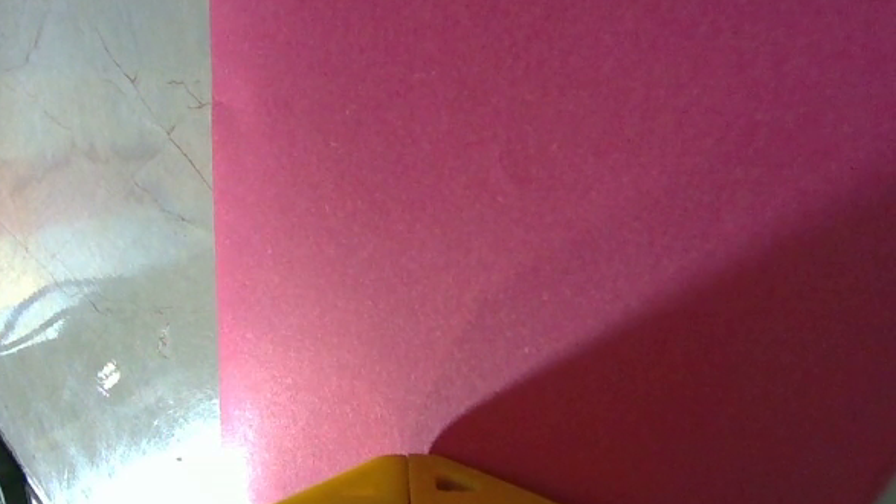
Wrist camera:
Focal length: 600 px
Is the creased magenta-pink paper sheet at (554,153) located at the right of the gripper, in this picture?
Yes
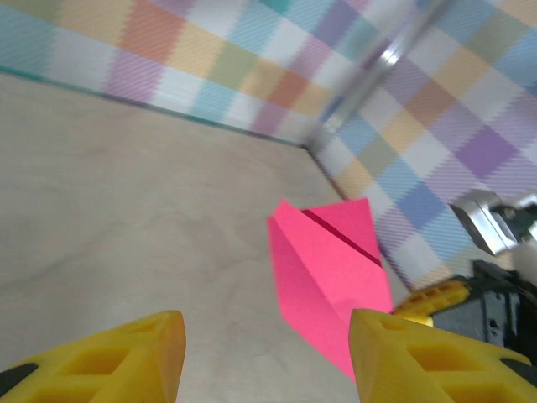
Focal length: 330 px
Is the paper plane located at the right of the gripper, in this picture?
Yes
